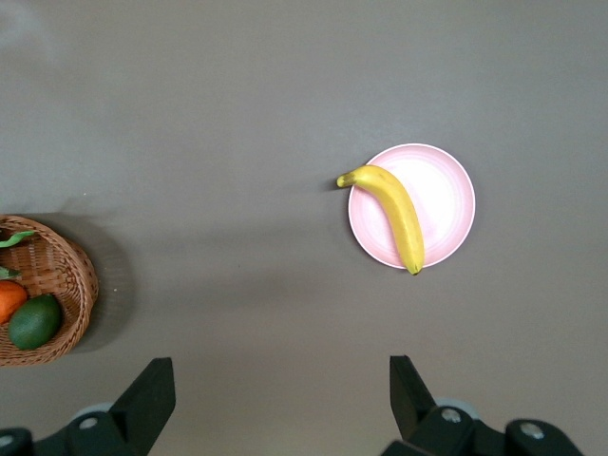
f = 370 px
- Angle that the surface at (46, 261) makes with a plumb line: 87 degrees
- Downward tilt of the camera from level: 82 degrees
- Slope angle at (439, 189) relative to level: 4 degrees
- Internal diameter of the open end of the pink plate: 18 cm
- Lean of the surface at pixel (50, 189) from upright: 90 degrees
